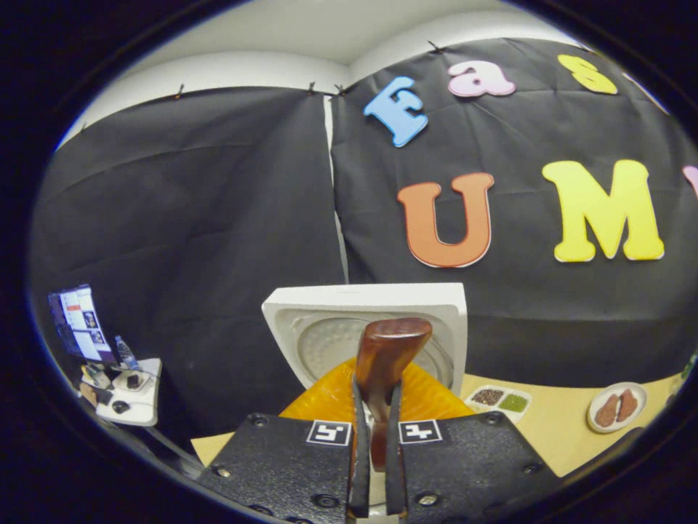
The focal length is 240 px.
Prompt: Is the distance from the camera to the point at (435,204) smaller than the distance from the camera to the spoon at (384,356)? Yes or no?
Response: no

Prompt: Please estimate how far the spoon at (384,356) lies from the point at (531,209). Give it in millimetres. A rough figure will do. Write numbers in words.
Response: six hundred thirty-two millimetres

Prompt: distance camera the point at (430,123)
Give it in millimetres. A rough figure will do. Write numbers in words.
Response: six hundred thirty-nine millimetres

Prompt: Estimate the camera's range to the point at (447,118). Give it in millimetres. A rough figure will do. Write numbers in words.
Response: five hundred ninety-one millimetres

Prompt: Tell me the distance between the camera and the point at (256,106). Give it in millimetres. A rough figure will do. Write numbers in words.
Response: seven hundred eighty-two millimetres

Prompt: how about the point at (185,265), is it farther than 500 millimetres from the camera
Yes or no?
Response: yes

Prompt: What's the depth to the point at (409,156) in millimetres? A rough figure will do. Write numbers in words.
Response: seven hundred fourteen millimetres

